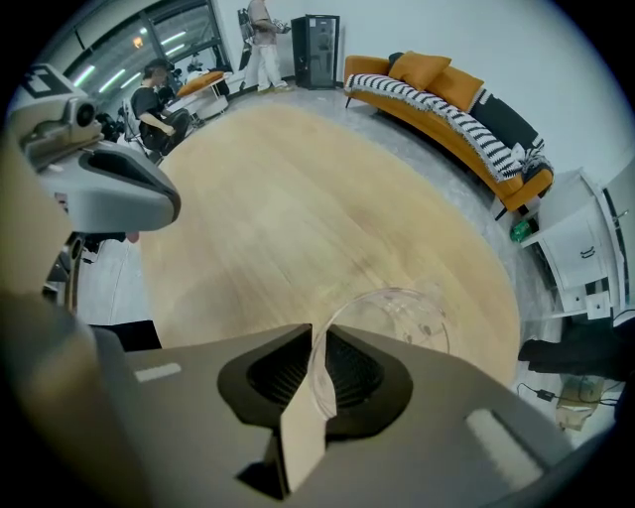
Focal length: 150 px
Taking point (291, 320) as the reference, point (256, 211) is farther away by 50 millimeters.
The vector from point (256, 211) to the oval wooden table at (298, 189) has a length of 69 millimeters.
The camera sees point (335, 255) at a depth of 175 millimeters.
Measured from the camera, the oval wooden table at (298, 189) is 211 millimeters away.
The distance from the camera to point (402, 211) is 191 millimeters.
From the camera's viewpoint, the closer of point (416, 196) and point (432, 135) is point (416, 196).
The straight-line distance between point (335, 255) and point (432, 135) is 1237 millimeters.
